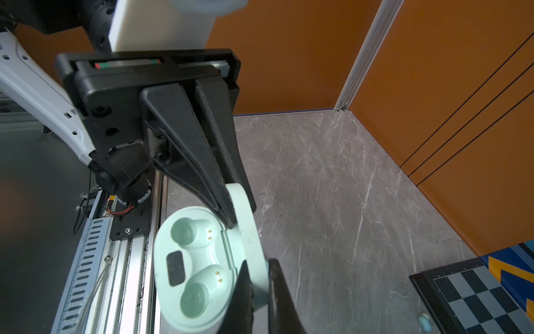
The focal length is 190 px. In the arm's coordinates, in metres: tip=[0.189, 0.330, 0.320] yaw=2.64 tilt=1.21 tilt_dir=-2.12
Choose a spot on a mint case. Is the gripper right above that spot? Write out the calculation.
Mint case: at (202, 255)
Spot straight below the gripper: (258, 268)
Error right in the image ≈ -0.028 m
Error up in the image ≈ 0.006 m
Image right, in the arm's axes = (cos(yaw), sin(yaw)) = (cos(2.64), sin(2.64)) = (-0.877, 0.481)
Image up, in the arm's axes = (-sin(yaw), cos(yaw)) = (-0.481, -0.877)
Move = error right * image right + error up * image up = -0.028 * (-0.877, 0.481) + 0.006 * (-0.481, -0.877) = (0.022, -0.019) m
New position = tip + move = (0.189, 0.330) + (0.022, -0.019) = (0.211, 0.311) m
Distance to move = sqrt(0.022^2 + (-0.019)^2) = 0.029 m
Lined up (within 0.02 m)? 0.029 >= 0.02, so no
